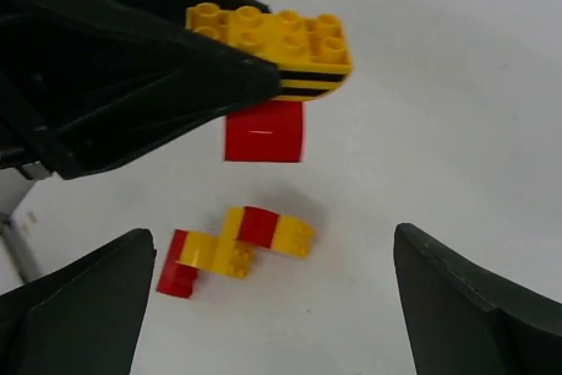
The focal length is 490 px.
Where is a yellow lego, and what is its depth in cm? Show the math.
Location: (294, 234)
Edge pixels: (289, 253), (298, 218)
Size in the image = sqrt((298 - 289)^2 + (253 - 218)^2) = 36 px
True size ≈ 3.2 cm
Distance = focal length * true size / size in the image = 490 * 3.2 / 36 = 43.6 cm
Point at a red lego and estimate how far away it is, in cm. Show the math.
Location: (265, 132)
Edge pixels: (225, 130), (302, 132)
Size in the image = sqrt((302 - 225)^2 + (132 - 130)^2) = 77 px
True size ≈ 3.0 cm
Distance = focal length * true size / size in the image = 490 * 3.0 / 77 = 19.1 cm
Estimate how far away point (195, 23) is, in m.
0.187
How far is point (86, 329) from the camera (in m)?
0.102
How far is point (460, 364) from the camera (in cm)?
9.2
